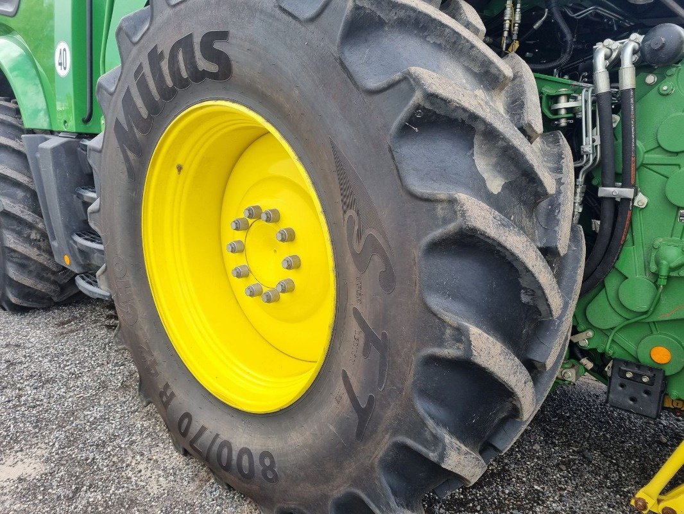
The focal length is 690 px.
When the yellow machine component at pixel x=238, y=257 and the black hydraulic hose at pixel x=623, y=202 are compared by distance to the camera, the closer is the black hydraulic hose.
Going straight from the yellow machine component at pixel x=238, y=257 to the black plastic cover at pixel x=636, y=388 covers 5 feet.
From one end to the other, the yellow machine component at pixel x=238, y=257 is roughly 4 feet.
